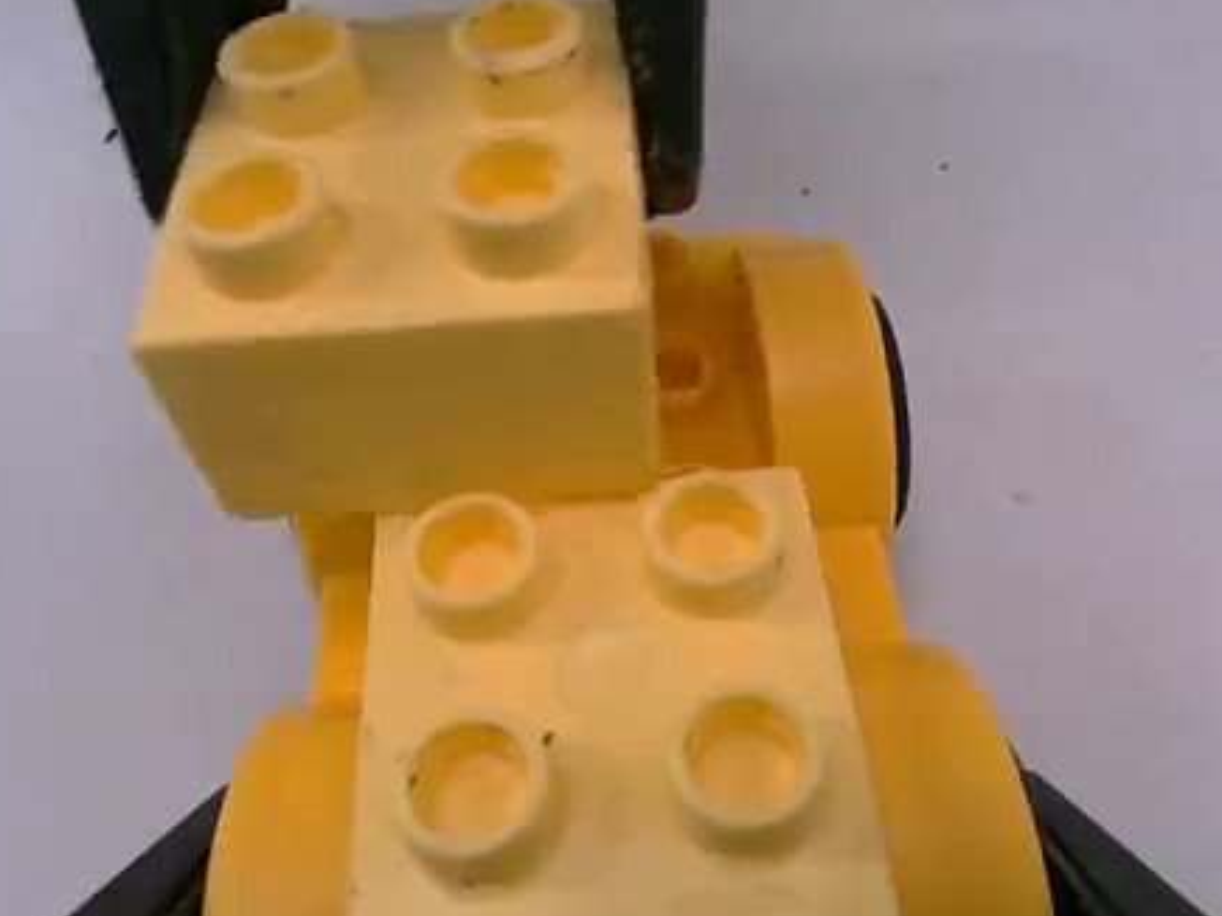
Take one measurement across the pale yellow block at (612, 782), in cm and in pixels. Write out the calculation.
Real size ≈ 3.2 cm
Edge pixels: (360, 782), (869, 782)
Size in the image = 869 - 360 = 509 px
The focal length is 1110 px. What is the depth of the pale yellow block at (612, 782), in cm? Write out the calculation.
Distance from the camera = focal length · real size / size in the image = 1110 · 3.2 / 509 = 7.0 cm
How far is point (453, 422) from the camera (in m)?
0.075
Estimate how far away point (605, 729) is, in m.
0.071
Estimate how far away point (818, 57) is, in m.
0.184
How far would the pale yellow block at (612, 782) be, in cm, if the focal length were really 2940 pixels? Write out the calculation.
Distance from the camera = focal length · real size / size in the image = 2940 · 3.2 / 509 = 18.5 cm
